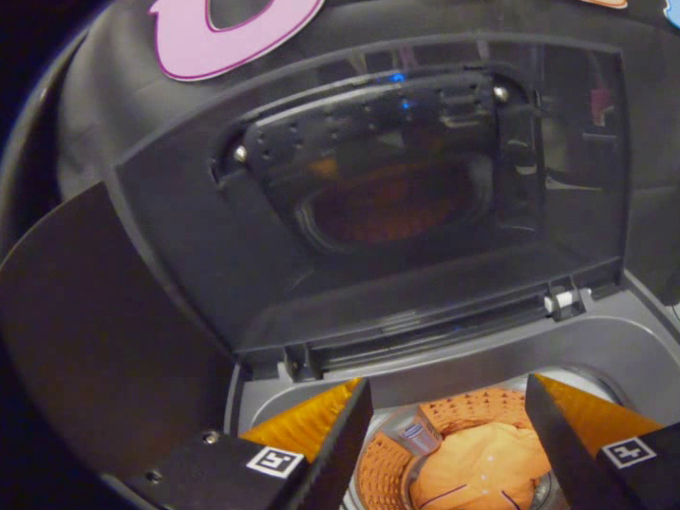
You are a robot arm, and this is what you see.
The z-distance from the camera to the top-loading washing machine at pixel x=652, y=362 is 13.0 cm.
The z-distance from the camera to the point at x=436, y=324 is 24.9 cm.
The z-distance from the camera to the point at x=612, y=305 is 18.1 cm.
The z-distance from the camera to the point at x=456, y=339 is 22.9 cm.
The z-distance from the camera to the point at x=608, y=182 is 16.5 cm.
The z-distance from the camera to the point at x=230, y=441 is 8.1 cm.
